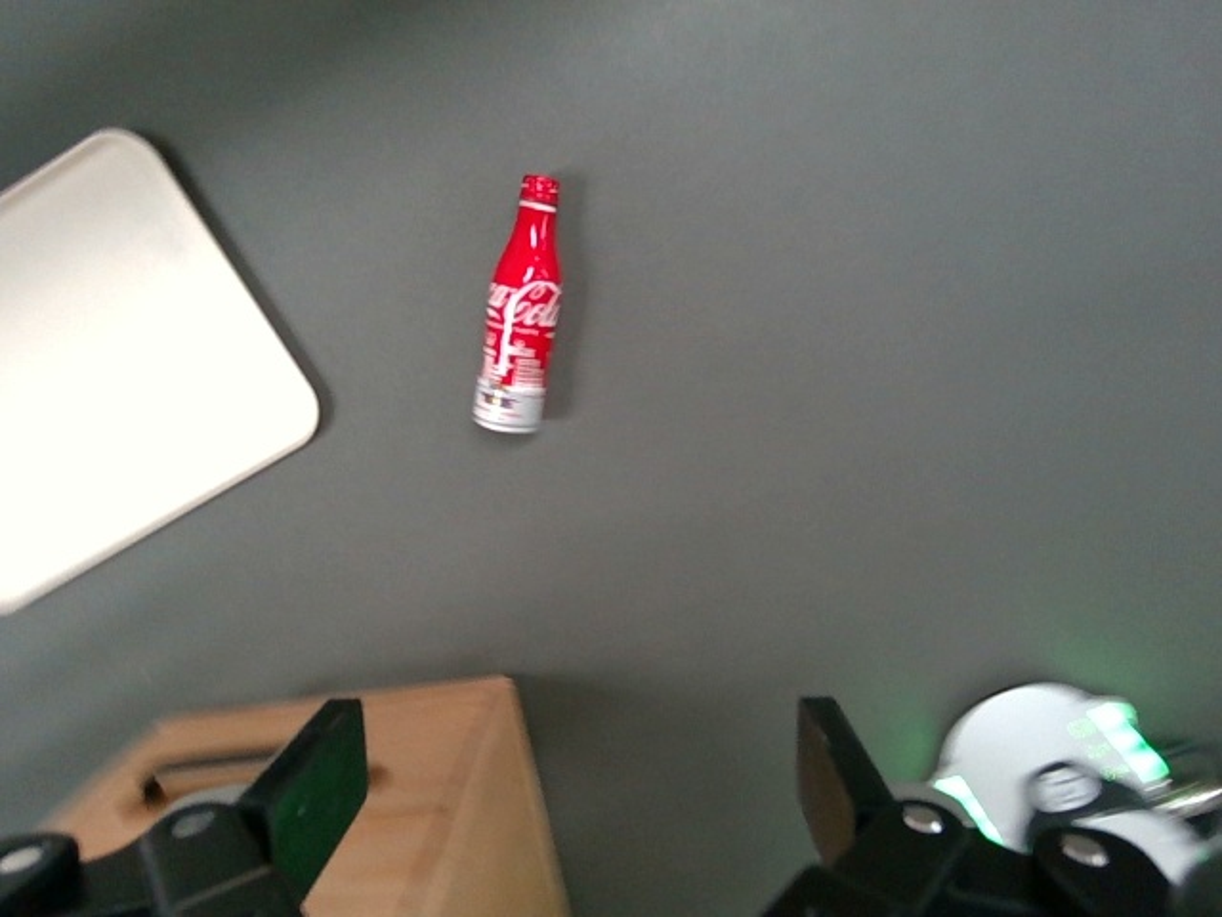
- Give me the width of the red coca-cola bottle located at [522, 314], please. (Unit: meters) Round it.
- 0.05 m
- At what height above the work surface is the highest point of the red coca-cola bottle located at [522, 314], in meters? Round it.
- 0.05 m
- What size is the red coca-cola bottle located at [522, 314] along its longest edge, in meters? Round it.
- 0.18 m
